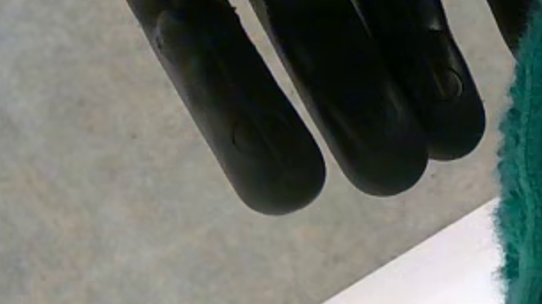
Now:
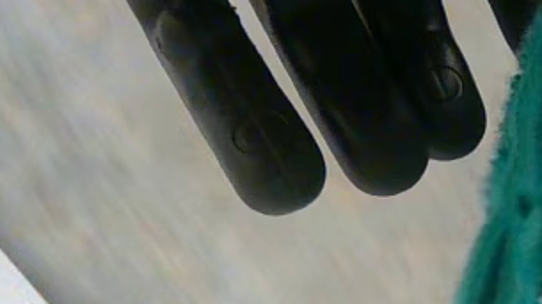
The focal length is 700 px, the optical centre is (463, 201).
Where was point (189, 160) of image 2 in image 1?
[82, 124]
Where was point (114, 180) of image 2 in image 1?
[3, 136]
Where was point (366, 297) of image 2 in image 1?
[251, 275]
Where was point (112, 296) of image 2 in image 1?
out of view
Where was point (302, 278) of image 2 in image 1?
[189, 250]
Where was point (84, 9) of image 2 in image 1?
out of view
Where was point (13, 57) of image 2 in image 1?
out of view
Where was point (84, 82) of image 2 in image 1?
out of view
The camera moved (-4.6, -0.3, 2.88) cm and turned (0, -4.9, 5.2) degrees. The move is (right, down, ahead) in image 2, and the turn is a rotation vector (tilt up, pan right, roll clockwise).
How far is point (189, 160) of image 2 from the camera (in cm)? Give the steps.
Same point in image 1: (82, 124)
Lens distortion: small
Without the rotation = (82, 124) rotated by (0, 4.9, -5.2) degrees = (151, 158)
Disparity in x = 151 − 189 = -38 px
Pixels from centre = 151 − 463 = -312 px
Depth = (focal length × move right − pixels from centre × move ahead) / disparity = (700 × (-4.6) − (-312) × 2.88) / (-38) = (-3220 − (-898.56)) / (-38) = -2321.44 / (-38) = 61.1 cm
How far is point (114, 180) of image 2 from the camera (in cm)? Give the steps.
Same point in image 1: (3, 136)
Lens distortion: too large to triangulate
Depth by eye ≈ 59.7 cm
